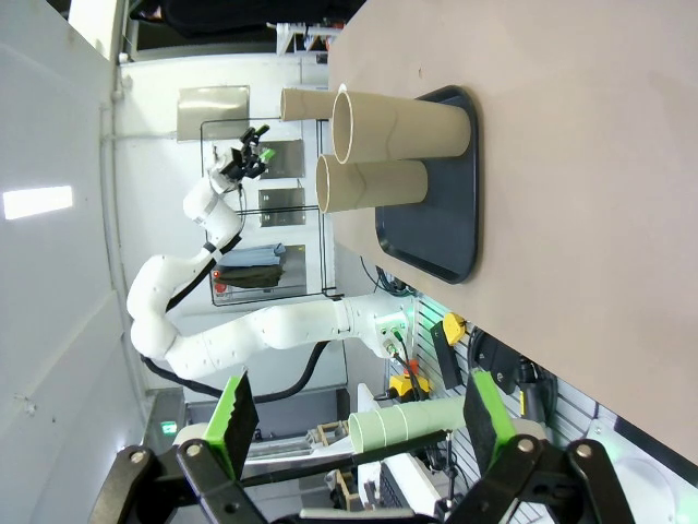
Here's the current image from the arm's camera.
Tell me how far into the scene the spot at pixel (345,117) sits, measured from the camera. (in feet) Reply in plain English.
Answer: The spot at pixel (345,117) has a depth from the camera of 1.5ft.
Work out whether the spot at pixel (120,295) or the spot at pixel (86,228) is the more distant one. Reply in plain English.
Answer: Depth comparison of the spot at pixel (120,295) and the spot at pixel (86,228): the farther is the spot at pixel (120,295).
Work out how far the spot at pixel (233,272) is from the camera's viewpoint. (in feet) Reply in plain English.
Answer: The distance from the camera to the spot at pixel (233,272) comes out to 13.6ft.
Of the spot at pixel (111,258) and the spot at pixel (62,87), is the latter farther from the camera?
Answer: no
